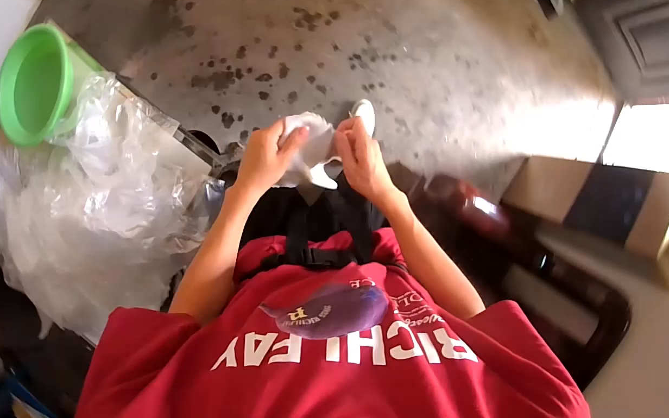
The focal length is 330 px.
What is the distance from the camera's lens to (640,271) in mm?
634

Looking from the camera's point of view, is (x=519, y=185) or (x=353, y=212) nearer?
(x=353, y=212)

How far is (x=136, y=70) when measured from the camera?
3.739 feet

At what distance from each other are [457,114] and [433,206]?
0.59 metres

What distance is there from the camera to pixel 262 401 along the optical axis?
0.710ft

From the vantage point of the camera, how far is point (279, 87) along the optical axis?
4.189ft

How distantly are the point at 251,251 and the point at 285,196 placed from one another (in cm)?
18.8

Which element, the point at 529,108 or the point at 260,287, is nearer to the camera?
the point at 260,287

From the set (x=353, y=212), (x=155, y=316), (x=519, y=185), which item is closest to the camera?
(x=155, y=316)

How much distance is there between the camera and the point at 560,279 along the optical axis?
0.88 m

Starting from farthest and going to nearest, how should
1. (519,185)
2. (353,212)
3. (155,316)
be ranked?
(519,185)
(353,212)
(155,316)

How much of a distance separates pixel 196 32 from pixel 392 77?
86.3cm

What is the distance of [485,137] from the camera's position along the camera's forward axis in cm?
137.7

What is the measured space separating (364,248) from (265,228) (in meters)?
0.20

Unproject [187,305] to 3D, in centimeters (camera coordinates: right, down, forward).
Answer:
(-18.9, 13.0, 39.0)

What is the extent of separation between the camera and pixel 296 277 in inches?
16.12

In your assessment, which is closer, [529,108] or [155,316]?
[155,316]

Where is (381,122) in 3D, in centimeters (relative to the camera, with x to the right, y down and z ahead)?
(20.0, -36.6, 137.1)

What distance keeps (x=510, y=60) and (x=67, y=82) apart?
1.70 metres

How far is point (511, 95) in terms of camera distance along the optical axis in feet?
4.41

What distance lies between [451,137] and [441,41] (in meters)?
0.43

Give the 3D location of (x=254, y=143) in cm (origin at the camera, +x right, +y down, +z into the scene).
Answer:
(-11.7, -9.4, 47.3)

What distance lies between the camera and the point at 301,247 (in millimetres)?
499
